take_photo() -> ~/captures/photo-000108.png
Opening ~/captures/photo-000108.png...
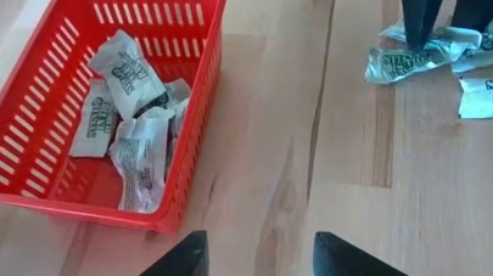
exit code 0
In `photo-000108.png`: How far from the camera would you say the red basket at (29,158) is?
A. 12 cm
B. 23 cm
B.
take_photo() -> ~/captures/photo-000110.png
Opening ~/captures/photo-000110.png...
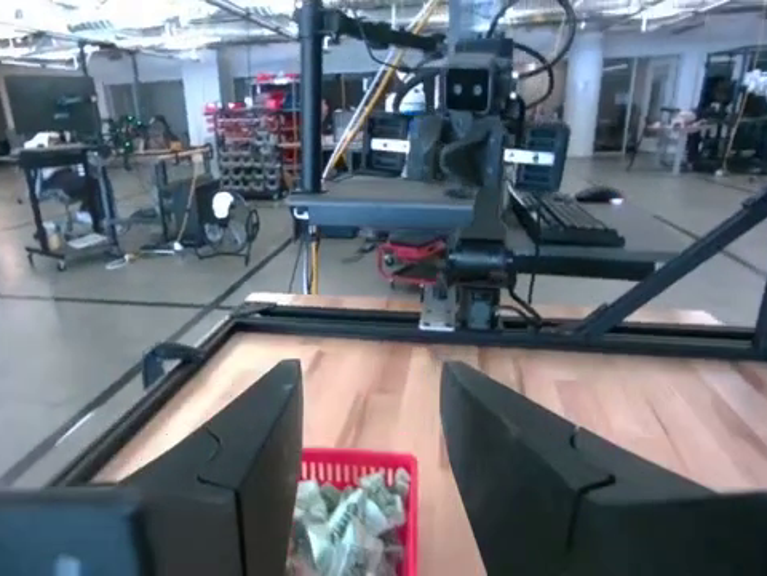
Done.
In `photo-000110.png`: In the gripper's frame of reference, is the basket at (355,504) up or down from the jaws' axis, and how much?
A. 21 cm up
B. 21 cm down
B.
